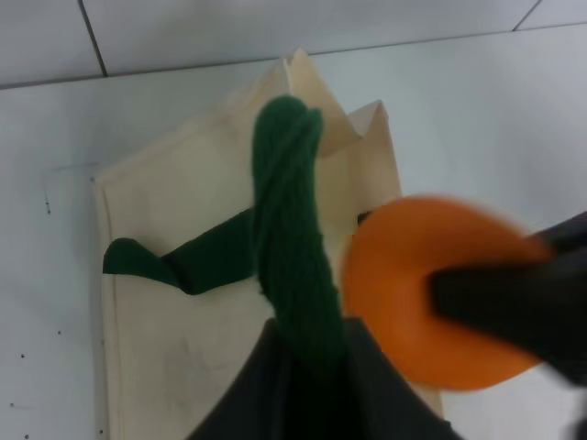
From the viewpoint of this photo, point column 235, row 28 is 47.6 cm away.
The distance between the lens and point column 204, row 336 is 46.2 cm.
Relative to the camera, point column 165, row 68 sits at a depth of 50.9 cm.
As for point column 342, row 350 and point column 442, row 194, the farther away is point column 442, row 194.
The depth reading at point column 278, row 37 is 50.0 cm.
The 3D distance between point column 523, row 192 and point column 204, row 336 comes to 32.7 cm.
